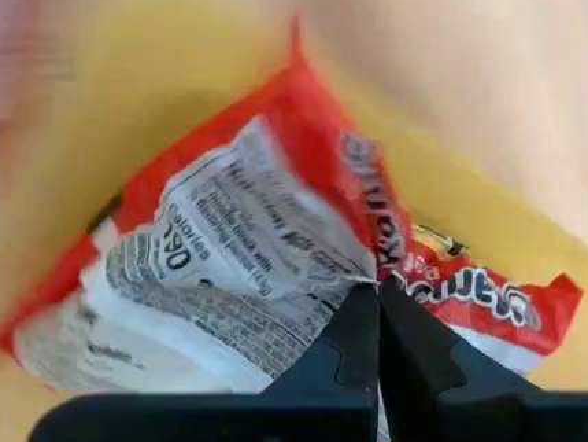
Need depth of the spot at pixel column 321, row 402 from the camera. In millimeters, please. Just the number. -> 35
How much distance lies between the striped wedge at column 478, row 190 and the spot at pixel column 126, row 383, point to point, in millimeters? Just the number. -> No striped wedge visible
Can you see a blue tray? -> No
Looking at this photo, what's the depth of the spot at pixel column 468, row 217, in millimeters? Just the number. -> 171
